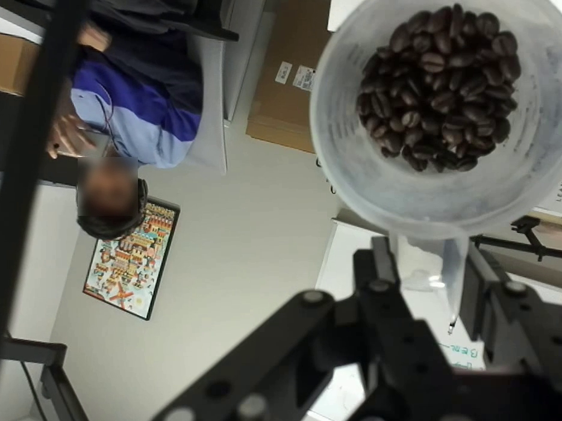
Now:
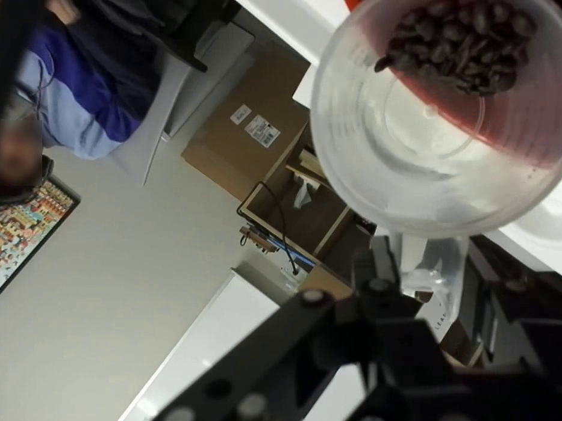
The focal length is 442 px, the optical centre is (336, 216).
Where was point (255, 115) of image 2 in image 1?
[297, 67]
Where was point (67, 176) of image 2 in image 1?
[160, 191]
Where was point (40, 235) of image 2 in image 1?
[161, 250]
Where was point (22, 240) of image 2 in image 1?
[149, 259]
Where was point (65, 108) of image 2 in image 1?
[134, 129]
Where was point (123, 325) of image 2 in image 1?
[258, 301]
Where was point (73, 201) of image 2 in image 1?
[174, 211]
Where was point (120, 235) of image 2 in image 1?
[224, 226]
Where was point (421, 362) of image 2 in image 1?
on the gripper
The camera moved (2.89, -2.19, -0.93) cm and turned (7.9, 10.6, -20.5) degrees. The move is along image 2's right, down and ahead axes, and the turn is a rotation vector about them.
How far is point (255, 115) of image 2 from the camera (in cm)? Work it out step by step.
In image 1: (297, 67)
Lens distortion: small
Without the rotation = (297, 67) rotated by (-7.9, -10.6, 20.5) degrees = (261, 110)
Parallax in x = 261 - 255 = 6 px, too small to triangulate
Estimated depth ≈ 201.7 cm
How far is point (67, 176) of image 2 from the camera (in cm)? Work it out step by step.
In image 1: (160, 191)
Lens distortion: small
Without the rotation = (160, 191) rotated by (-7.9, -10.6, 20.5) degrees = (72, 171)
Parallax in x = 72 - 67 = 5 px, too small to triangulate
Estimated depth ≈ 241.5 cm
